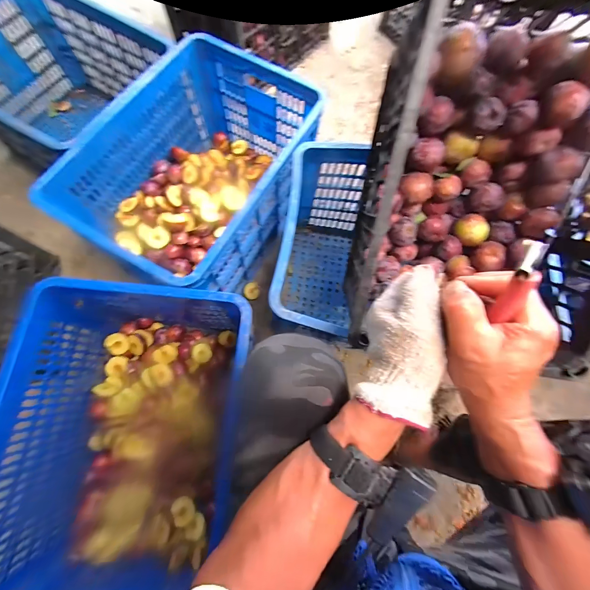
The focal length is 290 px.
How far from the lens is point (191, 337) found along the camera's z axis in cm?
73.7

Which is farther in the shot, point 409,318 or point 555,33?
point 555,33

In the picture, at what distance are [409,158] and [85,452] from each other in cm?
89.7

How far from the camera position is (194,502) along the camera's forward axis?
2.120 ft

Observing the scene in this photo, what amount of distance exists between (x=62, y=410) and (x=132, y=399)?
130mm

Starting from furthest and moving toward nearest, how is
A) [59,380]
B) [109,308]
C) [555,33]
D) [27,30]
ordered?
[27,30] → [109,308] → [59,380] → [555,33]

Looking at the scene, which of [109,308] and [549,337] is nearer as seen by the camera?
[549,337]

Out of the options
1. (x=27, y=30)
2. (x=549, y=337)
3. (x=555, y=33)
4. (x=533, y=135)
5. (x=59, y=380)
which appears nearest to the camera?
(x=549, y=337)

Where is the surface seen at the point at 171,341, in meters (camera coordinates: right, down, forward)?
(-0.302, 0.114, 0.705)

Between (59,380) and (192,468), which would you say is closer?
(59,380)

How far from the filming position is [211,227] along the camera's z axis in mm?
729

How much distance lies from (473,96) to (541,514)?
1.801ft

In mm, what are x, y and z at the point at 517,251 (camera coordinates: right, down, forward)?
(402, -78, 520)

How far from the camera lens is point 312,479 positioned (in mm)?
248

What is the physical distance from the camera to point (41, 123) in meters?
1.004

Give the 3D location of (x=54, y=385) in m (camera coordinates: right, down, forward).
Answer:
(-0.444, 0.167, 0.532)

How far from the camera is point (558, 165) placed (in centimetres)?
45.5

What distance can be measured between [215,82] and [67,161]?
47.9cm

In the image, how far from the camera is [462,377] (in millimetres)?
233

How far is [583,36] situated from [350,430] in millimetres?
646

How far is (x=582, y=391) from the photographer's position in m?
0.810

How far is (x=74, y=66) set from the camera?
3.271ft

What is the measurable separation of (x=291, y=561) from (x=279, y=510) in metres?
0.035
